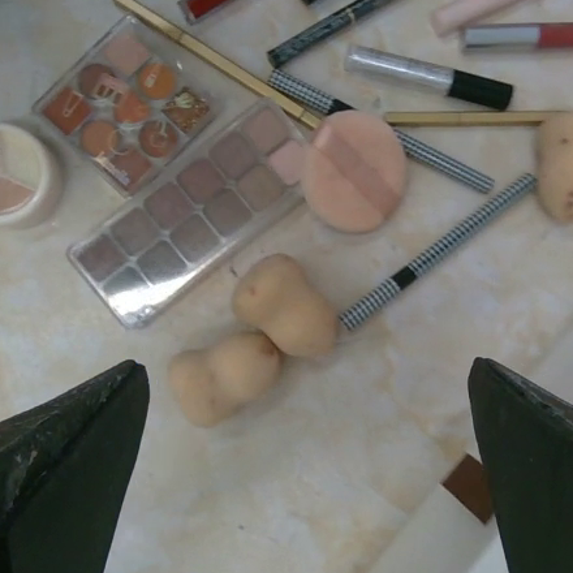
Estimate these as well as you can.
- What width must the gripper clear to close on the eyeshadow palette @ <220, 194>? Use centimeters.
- 5.4 centimeters
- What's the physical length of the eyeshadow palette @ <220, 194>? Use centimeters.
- It's about 13.1 centimeters long.
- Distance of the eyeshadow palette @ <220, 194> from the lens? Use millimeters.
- About 290 millimeters from the camera.
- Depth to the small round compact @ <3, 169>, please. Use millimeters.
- It's 275 millimeters away.
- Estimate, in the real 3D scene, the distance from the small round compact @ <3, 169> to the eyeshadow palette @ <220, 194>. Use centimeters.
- It's about 10.6 centimeters.
